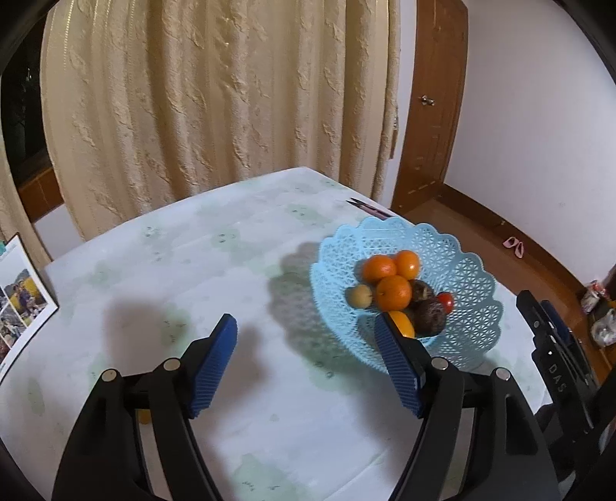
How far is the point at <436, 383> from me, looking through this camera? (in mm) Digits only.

62

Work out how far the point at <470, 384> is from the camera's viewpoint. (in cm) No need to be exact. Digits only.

6

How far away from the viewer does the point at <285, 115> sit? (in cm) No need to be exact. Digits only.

68

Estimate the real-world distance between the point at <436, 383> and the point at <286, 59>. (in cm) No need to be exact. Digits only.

81

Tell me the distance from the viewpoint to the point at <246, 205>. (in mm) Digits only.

419

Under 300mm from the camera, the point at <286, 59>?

no

